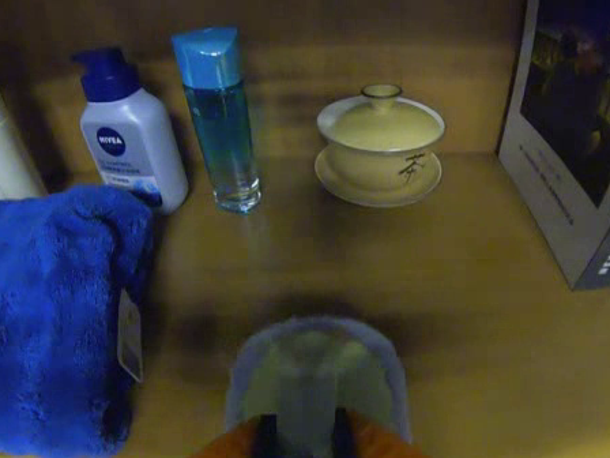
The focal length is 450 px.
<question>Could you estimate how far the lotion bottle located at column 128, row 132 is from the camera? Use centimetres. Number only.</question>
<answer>26.6</answer>
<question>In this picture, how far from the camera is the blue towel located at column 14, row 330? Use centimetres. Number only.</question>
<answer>16.8</answer>
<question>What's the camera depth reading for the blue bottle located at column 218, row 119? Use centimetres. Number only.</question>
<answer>26.2</answer>
